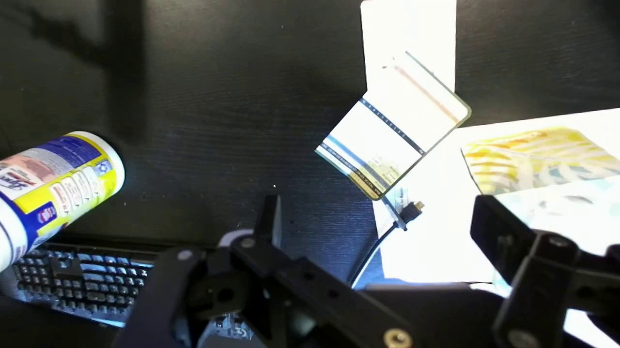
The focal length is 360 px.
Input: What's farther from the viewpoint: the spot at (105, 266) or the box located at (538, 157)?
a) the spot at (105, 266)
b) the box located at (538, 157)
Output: a
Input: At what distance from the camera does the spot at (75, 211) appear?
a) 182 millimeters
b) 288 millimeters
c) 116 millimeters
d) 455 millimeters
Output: d
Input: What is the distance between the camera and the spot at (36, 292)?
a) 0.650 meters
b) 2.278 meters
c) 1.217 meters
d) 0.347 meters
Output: a
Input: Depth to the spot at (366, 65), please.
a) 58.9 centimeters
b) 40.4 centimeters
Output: b
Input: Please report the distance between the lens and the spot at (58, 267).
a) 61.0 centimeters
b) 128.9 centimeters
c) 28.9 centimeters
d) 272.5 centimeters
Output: a
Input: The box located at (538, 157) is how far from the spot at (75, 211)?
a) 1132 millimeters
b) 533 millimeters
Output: b
